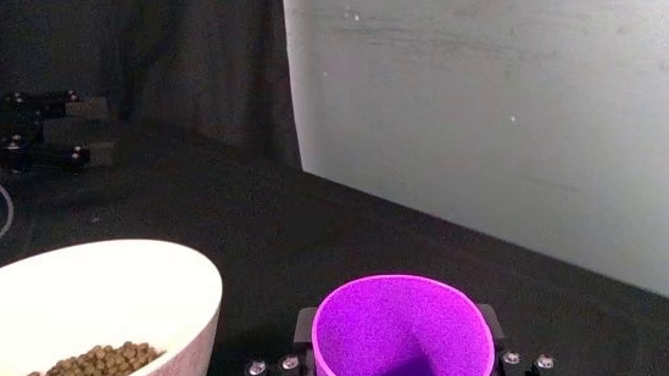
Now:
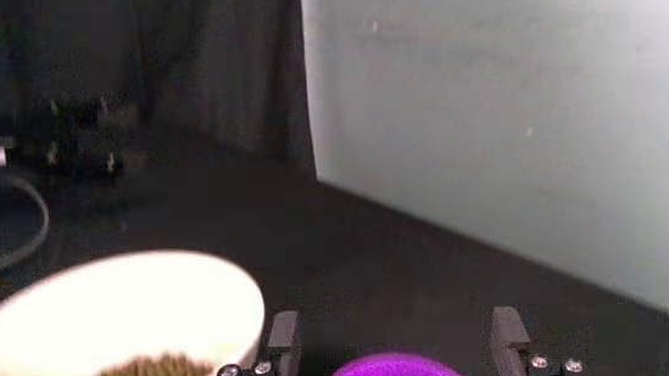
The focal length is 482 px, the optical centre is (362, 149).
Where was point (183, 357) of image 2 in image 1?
[145, 347]
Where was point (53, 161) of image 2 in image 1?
[14, 150]
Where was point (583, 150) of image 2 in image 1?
[566, 137]
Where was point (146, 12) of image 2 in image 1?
[124, 8]
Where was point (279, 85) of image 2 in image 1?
[262, 81]
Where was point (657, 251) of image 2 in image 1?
[642, 236]
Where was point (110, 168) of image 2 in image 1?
[75, 155]
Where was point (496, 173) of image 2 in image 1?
[481, 163]
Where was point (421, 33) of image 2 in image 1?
[402, 24]
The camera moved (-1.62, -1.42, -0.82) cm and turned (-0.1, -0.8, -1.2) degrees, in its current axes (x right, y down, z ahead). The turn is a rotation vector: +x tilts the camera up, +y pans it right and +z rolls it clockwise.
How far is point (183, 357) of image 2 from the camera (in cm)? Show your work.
Match in image 1: (145, 347)
Lens distortion: small
Without the rotation = (145, 347) rotated by (0.1, 0.8, 1.2) degrees = (149, 340)
Shift in x = 149 − 183 = -34 px
Pixels from centre = 149 − 362 = -213 px
Depth = (focal length × move right − pixels from centre × move ahead) ÷ shift = (482 × (-1.62) − (-213) × (-0.82)) ÷ (-34) = (-780.84 − 174.66) ÷ (-34) = -955.5 ÷ (-34) = 28.1 cm
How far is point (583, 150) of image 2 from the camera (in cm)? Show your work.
Match in image 1: (566, 137)
Lens distortion: small
Without the rotation = (566, 137) rotated by (0.1, 0.8, 1.2) degrees = (574, 140)
Shift in y = 140 − 150 = -10 px
Pixels from centre = 140 − 149 = -9 px
Depth = (focal length × move down − pixels from centre × move ahead) ÷ shift = (482 × (-1.42) − (-9) × (-0.82)) ÷ (-10) = (-684.44 − 7.38) ÷ (-10) = -691.82 ÷ (-10) = 69.2 cm
